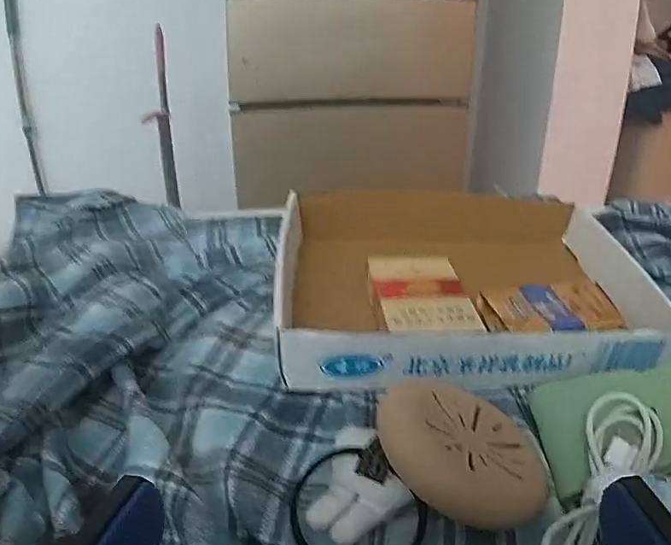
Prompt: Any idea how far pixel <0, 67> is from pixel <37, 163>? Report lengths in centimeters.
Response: roughly 35.1 centimeters

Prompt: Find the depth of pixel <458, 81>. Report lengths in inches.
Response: roughly 42.3 inches

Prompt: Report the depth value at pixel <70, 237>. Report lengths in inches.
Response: roughly 15.0 inches

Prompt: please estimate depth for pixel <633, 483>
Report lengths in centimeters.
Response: roughly 9.0 centimeters

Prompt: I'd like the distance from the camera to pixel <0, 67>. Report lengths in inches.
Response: roughly 51.8 inches

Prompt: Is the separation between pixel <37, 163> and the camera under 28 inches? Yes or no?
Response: no

